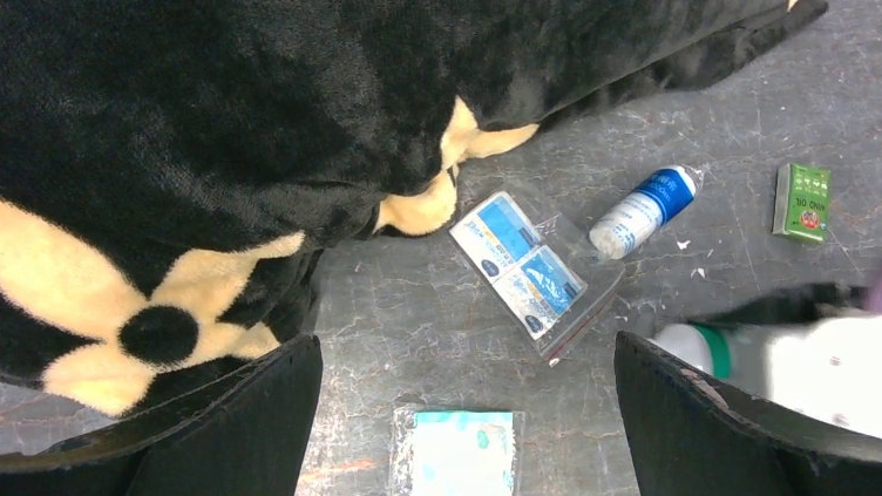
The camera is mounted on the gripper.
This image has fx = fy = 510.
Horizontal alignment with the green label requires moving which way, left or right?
Right
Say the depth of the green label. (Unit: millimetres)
389 mm
